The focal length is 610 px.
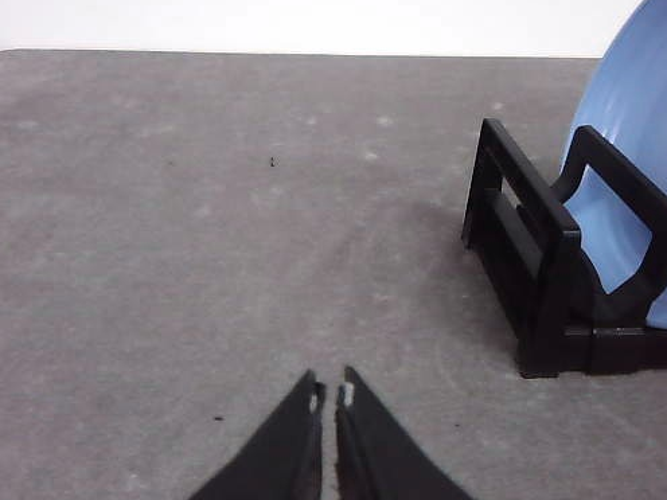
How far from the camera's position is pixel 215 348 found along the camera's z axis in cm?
29.5

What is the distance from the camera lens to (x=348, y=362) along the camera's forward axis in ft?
0.950

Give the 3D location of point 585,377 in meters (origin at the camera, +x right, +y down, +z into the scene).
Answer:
(0.116, 0.059, 0.285)

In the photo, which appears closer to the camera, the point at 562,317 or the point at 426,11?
the point at 562,317

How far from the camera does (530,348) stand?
27.7cm

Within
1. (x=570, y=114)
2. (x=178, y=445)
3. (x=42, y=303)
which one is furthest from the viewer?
(x=570, y=114)

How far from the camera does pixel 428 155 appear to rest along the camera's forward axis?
0.482m

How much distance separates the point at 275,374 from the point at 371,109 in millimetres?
342

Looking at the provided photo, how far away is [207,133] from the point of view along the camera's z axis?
0.509m

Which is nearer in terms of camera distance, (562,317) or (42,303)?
(562,317)

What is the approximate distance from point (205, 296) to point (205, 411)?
0.080 m

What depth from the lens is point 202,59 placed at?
0.675 m

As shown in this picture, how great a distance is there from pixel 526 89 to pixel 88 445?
0.522 m

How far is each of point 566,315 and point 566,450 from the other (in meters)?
0.056

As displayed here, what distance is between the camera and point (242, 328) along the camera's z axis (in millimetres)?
308

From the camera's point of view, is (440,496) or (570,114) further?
(570,114)

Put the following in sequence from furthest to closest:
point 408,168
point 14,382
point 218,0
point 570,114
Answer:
point 218,0 > point 570,114 > point 408,168 > point 14,382

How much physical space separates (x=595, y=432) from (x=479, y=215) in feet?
0.463

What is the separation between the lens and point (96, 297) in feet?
1.070

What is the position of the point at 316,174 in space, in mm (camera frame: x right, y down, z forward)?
(-13, -57, 452)

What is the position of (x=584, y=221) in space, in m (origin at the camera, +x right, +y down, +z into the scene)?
(0.139, -0.016, 0.341)

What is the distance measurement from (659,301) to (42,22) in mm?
677

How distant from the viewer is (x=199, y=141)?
0.495m
